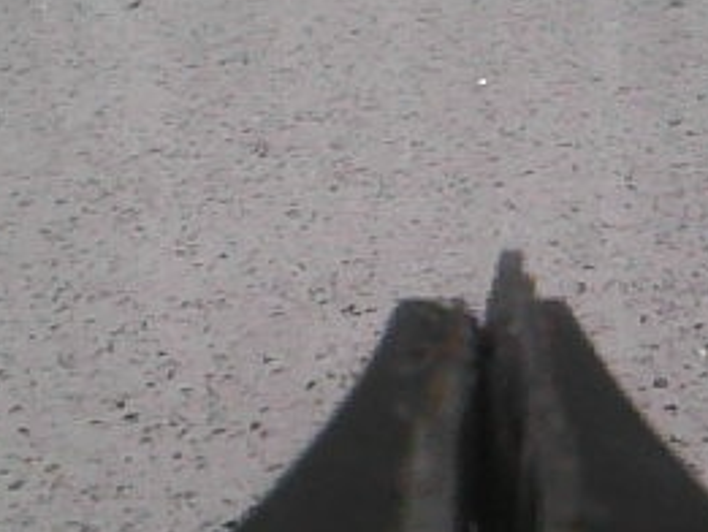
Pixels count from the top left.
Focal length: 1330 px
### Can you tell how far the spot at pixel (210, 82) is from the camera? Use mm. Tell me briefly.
Approximately 387 mm.

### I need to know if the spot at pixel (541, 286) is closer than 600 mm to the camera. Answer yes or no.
yes

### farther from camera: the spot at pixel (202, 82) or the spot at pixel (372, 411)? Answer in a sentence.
It's the spot at pixel (202, 82).

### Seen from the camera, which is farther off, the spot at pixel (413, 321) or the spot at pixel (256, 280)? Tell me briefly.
the spot at pixel (256, 280)

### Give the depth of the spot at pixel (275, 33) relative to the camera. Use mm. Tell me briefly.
Estimated at 418 mm.

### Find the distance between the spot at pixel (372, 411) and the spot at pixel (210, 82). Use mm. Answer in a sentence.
They're about 299 mm apart.

